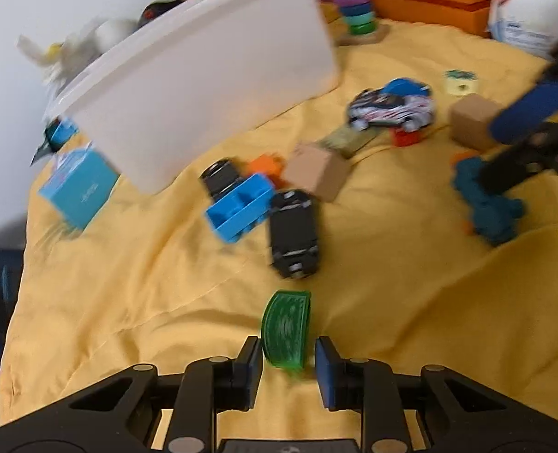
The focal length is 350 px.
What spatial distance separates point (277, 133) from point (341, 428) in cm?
25.2

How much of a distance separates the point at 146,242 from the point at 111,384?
0.20 m

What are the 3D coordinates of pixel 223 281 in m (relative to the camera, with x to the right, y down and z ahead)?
(-0.036, 0.035, 0.221)

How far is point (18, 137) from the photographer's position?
26.60 inches

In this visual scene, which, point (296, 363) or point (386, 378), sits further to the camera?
point (296, 363)

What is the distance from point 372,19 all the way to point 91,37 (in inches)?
21.73

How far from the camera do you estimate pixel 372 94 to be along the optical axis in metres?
0.24

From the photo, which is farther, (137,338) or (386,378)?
(137,338)

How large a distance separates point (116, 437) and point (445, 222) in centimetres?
18.9

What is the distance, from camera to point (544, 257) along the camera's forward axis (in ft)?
0.47

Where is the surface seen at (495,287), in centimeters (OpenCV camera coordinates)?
(10.8, 2.7, 14.6)

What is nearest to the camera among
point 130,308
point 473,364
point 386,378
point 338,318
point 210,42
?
point 386,378

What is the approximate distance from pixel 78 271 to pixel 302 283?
0.763ft

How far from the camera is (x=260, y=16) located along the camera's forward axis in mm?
261

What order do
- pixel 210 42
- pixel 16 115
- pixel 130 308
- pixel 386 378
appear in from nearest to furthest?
1. pixel 386 378
2. pixel 130 308
3. pixel 210 42
4. pixel 16 115

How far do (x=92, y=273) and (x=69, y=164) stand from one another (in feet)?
0.61

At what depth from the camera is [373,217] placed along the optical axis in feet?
0.68

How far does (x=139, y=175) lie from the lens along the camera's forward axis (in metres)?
0.32

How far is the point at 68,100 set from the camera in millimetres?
237

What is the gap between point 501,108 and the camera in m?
0.19

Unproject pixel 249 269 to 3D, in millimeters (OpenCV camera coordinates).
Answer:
(-19, 27, 220)

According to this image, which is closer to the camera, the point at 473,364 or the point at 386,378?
the point at 386,378

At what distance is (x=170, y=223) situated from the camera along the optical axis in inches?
10.74
